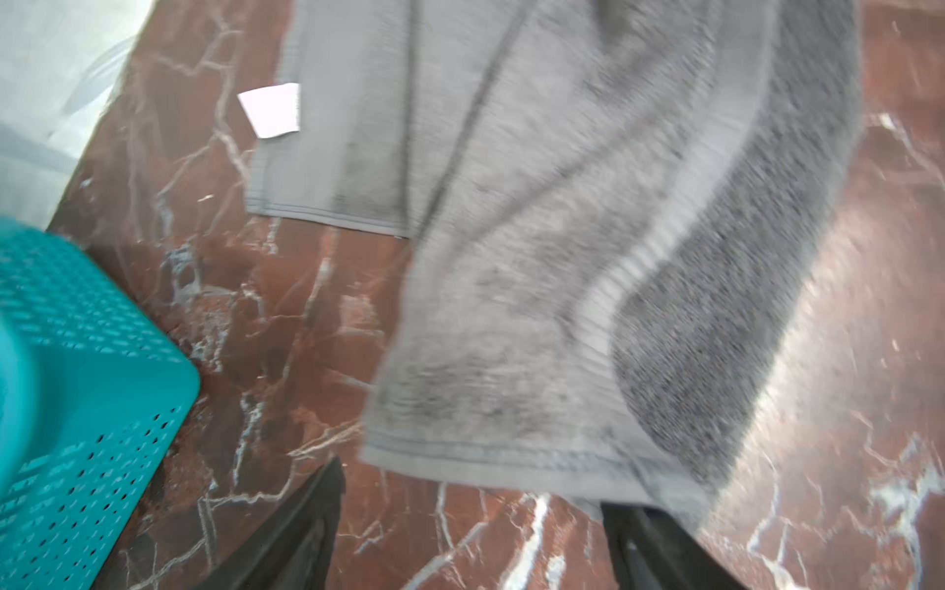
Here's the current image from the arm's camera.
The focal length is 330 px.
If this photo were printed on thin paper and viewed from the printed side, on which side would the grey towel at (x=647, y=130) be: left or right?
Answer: right
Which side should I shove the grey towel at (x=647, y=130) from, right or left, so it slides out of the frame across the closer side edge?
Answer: left
